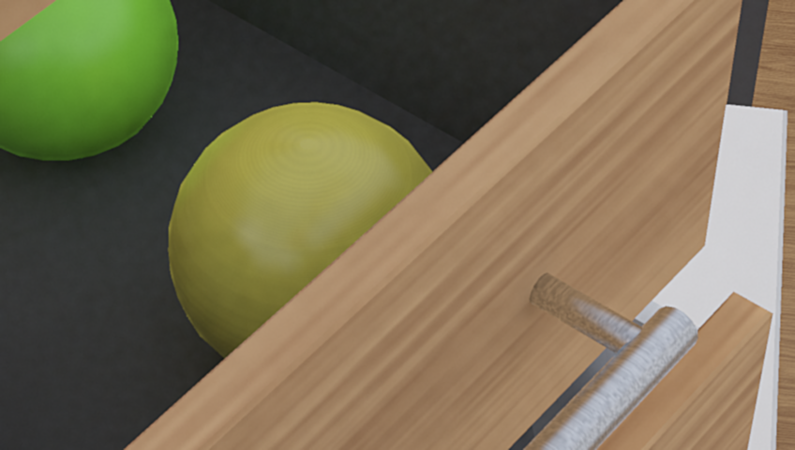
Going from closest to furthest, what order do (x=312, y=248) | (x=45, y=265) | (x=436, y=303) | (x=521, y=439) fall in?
(x=436, y=303) < (x=312, y=248) < (x=45, y=265) < (x=521, y=439)

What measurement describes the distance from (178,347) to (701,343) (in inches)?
5.15

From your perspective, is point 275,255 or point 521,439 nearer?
point 275,255

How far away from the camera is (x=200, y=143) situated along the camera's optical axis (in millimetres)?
617

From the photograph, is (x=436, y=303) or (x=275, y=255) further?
(x=275, y=255)

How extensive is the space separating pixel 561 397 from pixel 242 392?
9.41 inches

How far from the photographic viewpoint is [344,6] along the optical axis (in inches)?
24.28

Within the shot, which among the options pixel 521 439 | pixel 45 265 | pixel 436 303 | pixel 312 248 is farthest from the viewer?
pixel 521 439

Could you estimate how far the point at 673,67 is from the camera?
52.0cm

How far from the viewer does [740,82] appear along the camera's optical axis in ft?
4.55

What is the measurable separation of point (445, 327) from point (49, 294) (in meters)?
0.14

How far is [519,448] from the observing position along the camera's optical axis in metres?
0.65

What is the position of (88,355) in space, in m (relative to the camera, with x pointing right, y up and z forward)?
(-0.075, -0.032, 0.567)

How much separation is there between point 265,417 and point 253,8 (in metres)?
0.23

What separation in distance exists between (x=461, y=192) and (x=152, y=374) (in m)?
0.13

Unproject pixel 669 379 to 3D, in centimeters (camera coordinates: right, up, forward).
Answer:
(6.7, -3.8, 57.6)

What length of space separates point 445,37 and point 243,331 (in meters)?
0.11

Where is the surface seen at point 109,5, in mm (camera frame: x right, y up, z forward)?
(-71, 55, 577)

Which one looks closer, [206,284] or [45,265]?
[206,284]

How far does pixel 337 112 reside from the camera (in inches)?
21.09

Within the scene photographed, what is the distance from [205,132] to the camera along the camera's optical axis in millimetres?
620

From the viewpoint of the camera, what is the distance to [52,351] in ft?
1.86

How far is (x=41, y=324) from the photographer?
57.4 centimetres
